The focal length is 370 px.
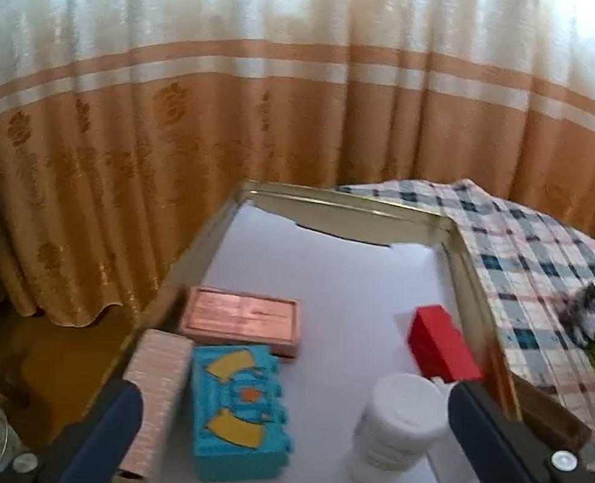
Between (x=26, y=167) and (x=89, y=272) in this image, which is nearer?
(x=26, y=167)

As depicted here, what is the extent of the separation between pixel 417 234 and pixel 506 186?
38.0cm

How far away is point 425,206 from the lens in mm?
418

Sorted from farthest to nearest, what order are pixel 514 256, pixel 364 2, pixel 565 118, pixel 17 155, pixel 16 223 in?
pixel 16 223, pixel 17 155, pixel 565 118, pixel 364 2, pixel 514 256

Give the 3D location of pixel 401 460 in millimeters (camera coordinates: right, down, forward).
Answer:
(43, 89, 129)

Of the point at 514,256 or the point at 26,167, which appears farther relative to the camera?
the point at 26,167

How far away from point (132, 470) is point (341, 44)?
1.962ft

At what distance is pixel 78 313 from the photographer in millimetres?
917

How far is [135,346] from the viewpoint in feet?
0.536

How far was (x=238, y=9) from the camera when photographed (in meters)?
0.506

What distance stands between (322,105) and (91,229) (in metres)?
0.633

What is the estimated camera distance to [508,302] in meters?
0.294

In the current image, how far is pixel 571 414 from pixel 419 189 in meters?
0.330

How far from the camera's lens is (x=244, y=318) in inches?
8.72

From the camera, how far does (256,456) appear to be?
0.136m

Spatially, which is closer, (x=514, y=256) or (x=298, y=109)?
(x=514, y=256)

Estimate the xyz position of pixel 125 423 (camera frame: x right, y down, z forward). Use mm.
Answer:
(-47, 48, 83)

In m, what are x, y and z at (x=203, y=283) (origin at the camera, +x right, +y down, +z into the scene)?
(-0.069, 0.030, 0.263)

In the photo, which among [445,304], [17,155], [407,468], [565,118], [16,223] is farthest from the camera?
[16,223]

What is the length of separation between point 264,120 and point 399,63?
24.7cm

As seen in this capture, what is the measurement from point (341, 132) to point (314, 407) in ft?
1.700

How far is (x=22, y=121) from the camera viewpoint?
2.087 ft

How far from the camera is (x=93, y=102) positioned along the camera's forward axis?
1.997ft
